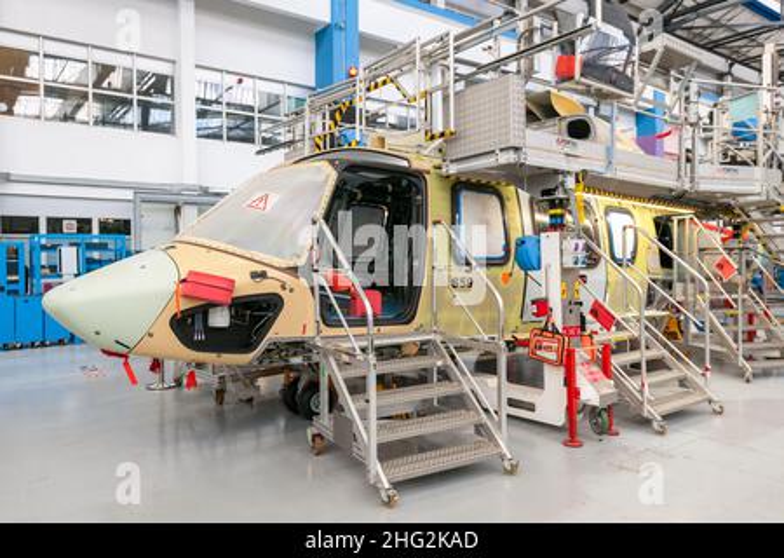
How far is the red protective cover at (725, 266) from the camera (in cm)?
603.7
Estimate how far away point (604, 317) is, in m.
4.717
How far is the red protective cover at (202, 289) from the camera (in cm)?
325.0
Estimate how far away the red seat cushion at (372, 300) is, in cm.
393.3
